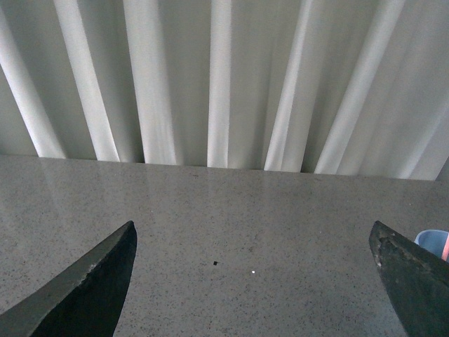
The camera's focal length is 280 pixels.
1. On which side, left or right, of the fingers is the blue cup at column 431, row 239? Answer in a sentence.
With the gripper as reference, the blue cup at column 431, row 239 sits to the right.
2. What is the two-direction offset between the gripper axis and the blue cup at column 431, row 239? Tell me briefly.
It's 259 mm right and 184 mm down.
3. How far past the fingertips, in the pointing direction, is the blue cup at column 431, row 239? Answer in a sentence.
In the gripper's forward direction, the gap from the tips to the blue cup at column 431, row 239 measures 189 mm.
